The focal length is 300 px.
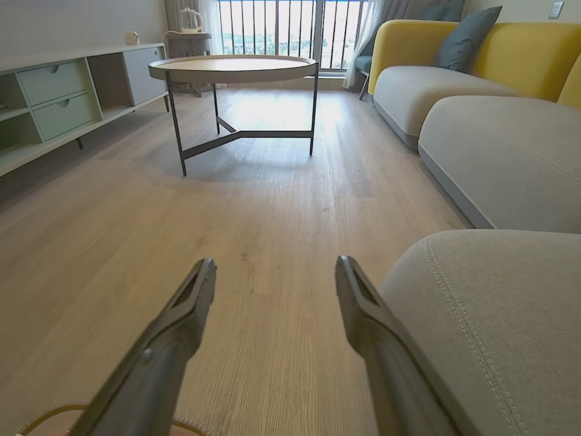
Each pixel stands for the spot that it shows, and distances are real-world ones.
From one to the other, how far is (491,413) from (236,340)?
0.534 meters

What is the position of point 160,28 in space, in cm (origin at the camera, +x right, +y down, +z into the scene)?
(-124.5, -181.3, 276.4)

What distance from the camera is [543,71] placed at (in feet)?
4.778

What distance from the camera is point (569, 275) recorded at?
0.345 m

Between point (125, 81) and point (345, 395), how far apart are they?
206.3 cm

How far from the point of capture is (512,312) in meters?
0.315

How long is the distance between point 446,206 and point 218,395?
3.478 ft

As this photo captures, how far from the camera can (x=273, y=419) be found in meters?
0.545

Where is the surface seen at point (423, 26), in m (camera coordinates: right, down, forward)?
(1.016, -1.455, 2.305)

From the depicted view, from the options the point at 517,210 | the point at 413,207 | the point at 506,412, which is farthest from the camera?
the point at 413,207

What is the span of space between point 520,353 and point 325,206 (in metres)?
0.935

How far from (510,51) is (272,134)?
1.419 metres

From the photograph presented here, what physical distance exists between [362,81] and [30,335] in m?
3.381

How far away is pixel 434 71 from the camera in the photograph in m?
1.988

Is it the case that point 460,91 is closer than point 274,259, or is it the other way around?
point 274,259

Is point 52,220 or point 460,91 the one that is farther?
point 460,91

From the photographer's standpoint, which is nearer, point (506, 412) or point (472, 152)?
point (506, 412)

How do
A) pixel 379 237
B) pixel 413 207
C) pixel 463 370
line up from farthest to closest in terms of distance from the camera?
pixel 413 207 > pixel 379 237 > pixel 463 370

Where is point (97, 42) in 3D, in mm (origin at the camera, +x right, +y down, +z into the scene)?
(-1330, -1218, 1958)

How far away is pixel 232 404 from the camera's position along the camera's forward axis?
567 mm

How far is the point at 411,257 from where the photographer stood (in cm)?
46.4

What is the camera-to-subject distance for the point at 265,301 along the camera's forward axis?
78.3 centimetres

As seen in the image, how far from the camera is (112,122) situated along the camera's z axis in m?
2.206
